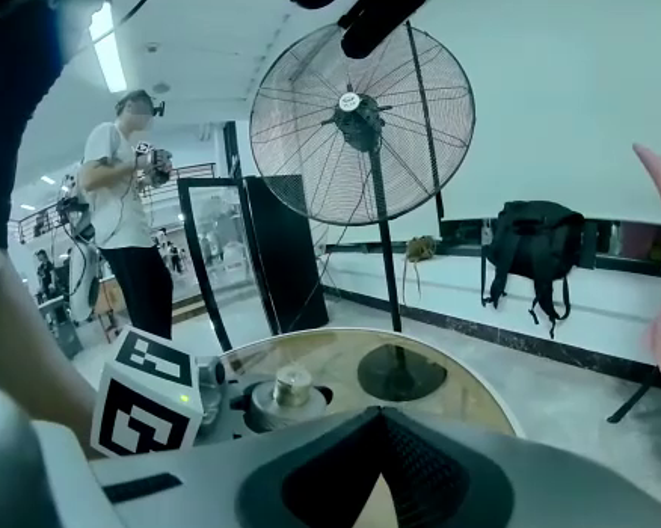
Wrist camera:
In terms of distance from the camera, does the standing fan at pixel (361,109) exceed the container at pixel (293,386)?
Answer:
yep
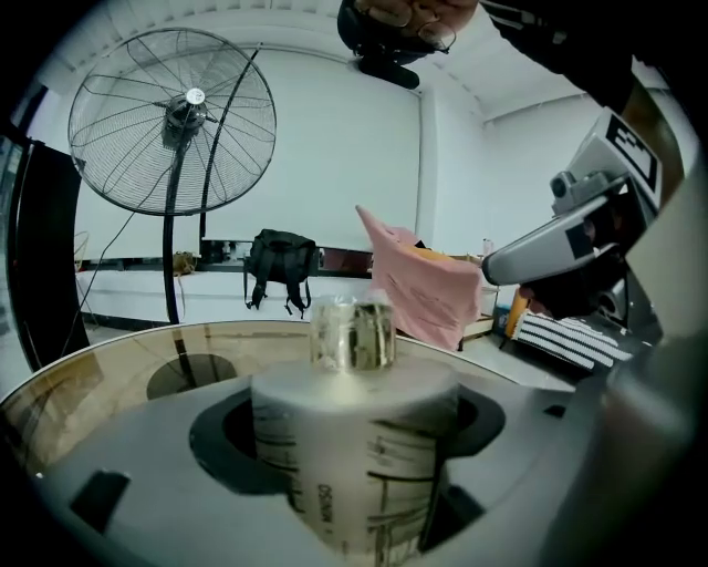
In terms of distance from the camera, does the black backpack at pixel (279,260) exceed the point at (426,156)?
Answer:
nope
